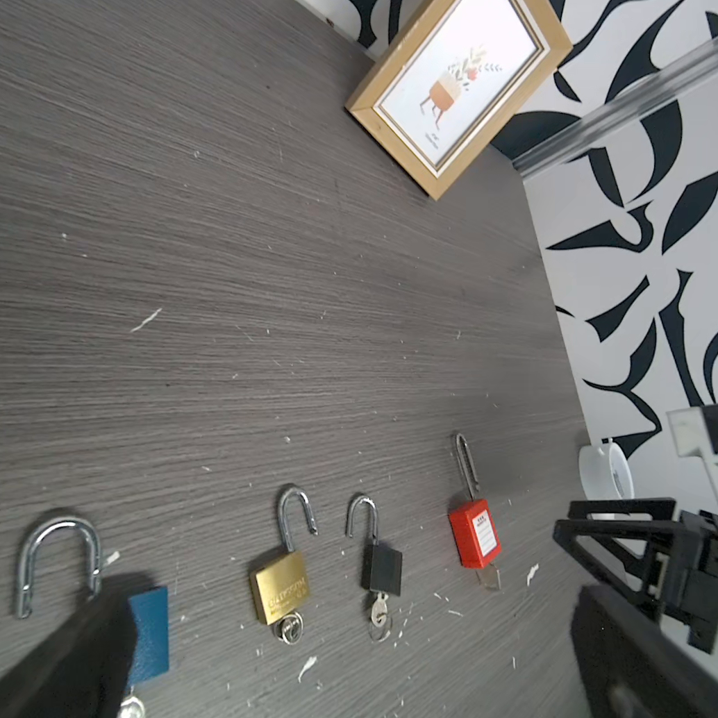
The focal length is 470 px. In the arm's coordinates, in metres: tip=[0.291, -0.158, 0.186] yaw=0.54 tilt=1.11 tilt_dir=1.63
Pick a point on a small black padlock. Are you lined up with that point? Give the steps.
Small black padlock: at (381, 575)
Where the gripper would land if lowered vertically: (73, 607)
Gap right in the image ≈ 0.192 m
Gap up in the image ≈ 0.015 m
Image right, in the arm's axes = (cos(yaw), sin(yaw)) = (cos(0.54), sin(0.54)) = (0.858, 0.514)
Image up, in the arm's axes = (-sin(yaw), cos(yaw)) = (-0.514, 0.858)
Move = gap right · image right + gap up · image up = 0.192 · (0.858, 0.514) + 0.015 · (-0.514, 0.858) = (0.157, 0.112) m
Goal = tip + move = (0.291, -0.158) + (0.157, 0.112) = (0.448, -0.046) m
Length of the move = √(0.157² + 0.112²) = 0.193 m
Lined up (within 0.02 m)? 0.193 ≥ 0.02, so no
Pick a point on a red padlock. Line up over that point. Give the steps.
Red padlock: at (473, 526)
Where the gripper would land if lowered vertically: (73, 607)
Gap right in the image ≈ 0.301 m
Gap up in the image ≈ 0.054 m
Image right, in the arm's axes = (cos(yaw), sin(yaw)) = (cos(0.54), sin(0.54)) = (0.858, 0.514)
Image up, in the arm's axes = (-sin(yaw), cos(yaw)) = (-0.514, 0.858)
Move = gap right · image right + gap up · image up = 0.301 · (0.858, 0.514) + 0.054 · (-0.514, 0.858) = (0.231, 0.201) m
Goal = tip + move = (0.291, -0.158) + (0.231, 0.201) = (0.522, 0.043) m
Length of the move = √(0.231² + 0.201²) = 0.306 m
Lined up to begin with (within 0.02 m)? 0.306 ≥ 0.02, so no
